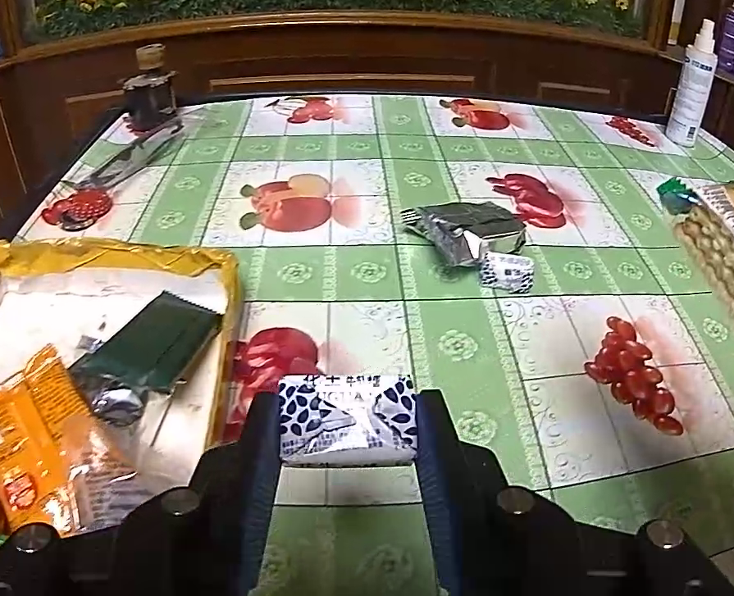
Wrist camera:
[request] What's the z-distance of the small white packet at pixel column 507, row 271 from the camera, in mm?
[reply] 317
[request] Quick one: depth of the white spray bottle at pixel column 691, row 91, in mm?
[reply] 506
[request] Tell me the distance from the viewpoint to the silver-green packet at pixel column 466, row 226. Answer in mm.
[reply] 333
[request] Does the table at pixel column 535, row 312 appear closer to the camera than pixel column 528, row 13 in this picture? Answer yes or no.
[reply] yes
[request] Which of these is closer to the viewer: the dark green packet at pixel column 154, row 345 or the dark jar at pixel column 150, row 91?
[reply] dark green packet
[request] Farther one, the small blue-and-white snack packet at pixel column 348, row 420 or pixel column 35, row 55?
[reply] pixel column 35, row 55
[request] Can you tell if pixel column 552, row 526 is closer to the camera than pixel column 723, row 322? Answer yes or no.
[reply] yes
